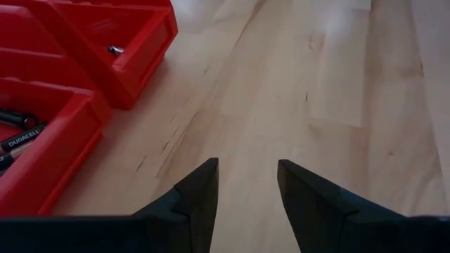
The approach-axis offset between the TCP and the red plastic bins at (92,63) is 0.056 metres.
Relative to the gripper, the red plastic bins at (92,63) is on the left.
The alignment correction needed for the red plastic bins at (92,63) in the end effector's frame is 0.098 metres left and 0.045 metres up.
